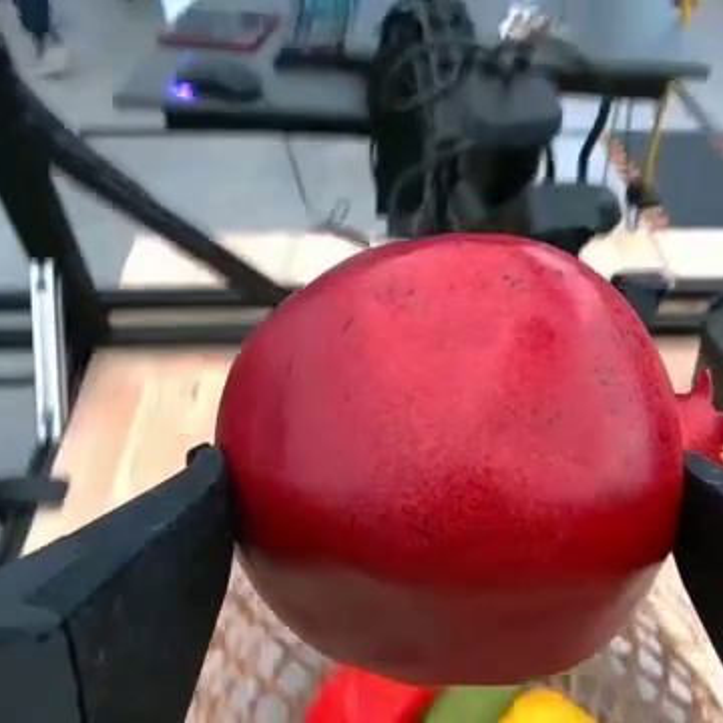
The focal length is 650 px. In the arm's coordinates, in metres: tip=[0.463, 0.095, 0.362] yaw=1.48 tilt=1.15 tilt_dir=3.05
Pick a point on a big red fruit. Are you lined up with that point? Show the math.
Big red fruit: pixel (452, 438)
Where the gripper would land if lowered vertically: (460, 475)
Error right in the picture ≈ -0.004 m
Error up in the picture ≈ -0.010 m, ignoring height (the point only appears above the landing spot because of the viewpoint)
Picture right, in the arm's axes = (cos(yaw), sin(yaw)) = (cos(1.48), sin(1.48)) = (0.091, 0.996)
Picture up, in the arm's axes = (-sin(yaw), cos(yaw)) = (-0.996, 0.091)
Move = error right × picture right + error up × picture up = -0.004 × (0.091, 0.996) + (-0.010) × (-0.996, 0.091) = (0.010, -0.005) m
New position = tip + move = (0.463, 0.095) + (0.010, -0.005) = (0.473, 0.090) m
Length of the move = √(0.010² + (-0.005)²) = 0.011 m
Lined up (within 0.02 m)? 0.011 < 0.02, so yes
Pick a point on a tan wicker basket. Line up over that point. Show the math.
Tan wicker basket: pixel (639, 683)
Where the gripper would land if lowered vertically: (460, 475)
Error right in the picture ≈ 0.141 m
Error up in the picture ≈ 0.080 m, ignoring height (the point only appears below the landing spot because of the viewpoint)
Picture right, in the arm's axes = (cos(yaw), sin(yaw)) = (cos(1.48), sin(1.48)) = (0.091, 0.996)
Picture up, in the arm's axes = (-sin(yaw), cos(yaw)) = (-0.996, 0.091)
Move = error right × picture right + error up × picture up = 0.141 × (0.091, 0.996) + 0.080 × (-0.996, 0.091) = (-0.067, 0.148) m
New position = tip + move = (0.463, 0.095) + (-0.067, 0.148) = (0.396, 0.243) m
Length of the move = √((-0.067)² + 0.148²) = 0.162 m
Already lined up (within 0.02 m)? 0.162 ≥ 0.02, so no
